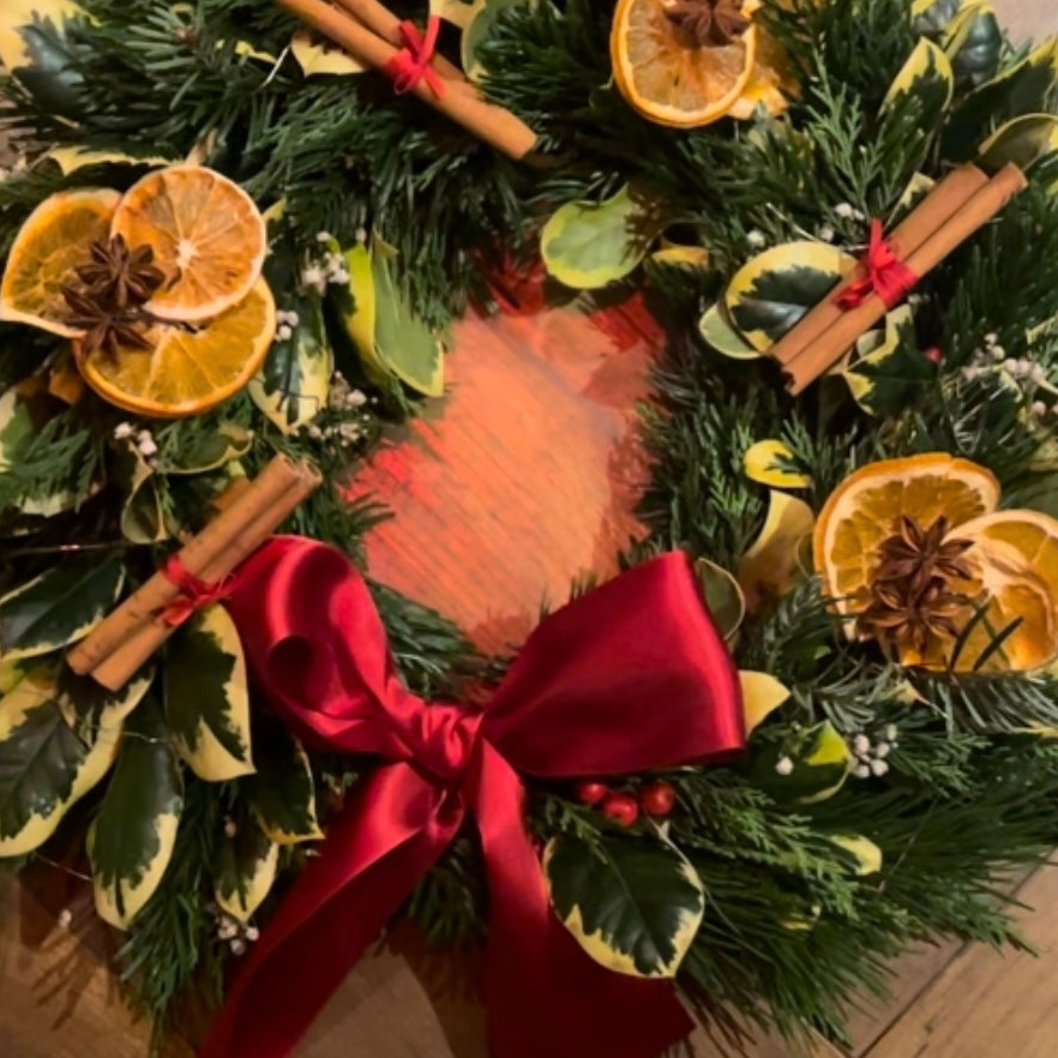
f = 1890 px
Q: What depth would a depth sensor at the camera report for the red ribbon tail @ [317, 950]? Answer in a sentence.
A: The distance between the camera and the red ribbon tail @ [317, 950] comes out to 54.9 centimetres.
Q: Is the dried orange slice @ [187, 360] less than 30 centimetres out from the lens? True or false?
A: False.
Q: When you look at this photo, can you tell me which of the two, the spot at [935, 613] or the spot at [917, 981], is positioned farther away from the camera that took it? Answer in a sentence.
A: Given the spot at [935, 613] and the spot at [917, 981], the farther one from the lens is the spot at [917, 981].
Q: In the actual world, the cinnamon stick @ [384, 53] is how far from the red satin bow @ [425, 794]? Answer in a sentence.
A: The segment joining the cinnamon stick @ [384, 53] and the red satin bow @ [425, 794] has a length of 21.1 centimetres.
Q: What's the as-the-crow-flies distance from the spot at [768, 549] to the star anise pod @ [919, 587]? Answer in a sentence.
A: The vector from the spot at [768, 549] to the star anise pod @ [919, 587] has a length of 4.4 centimetres.
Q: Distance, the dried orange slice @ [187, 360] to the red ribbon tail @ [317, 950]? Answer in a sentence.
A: The dried orange slice @ [187, 360] and the red ribbon tail @ [317, 950] are 17.6 centimetres apart.
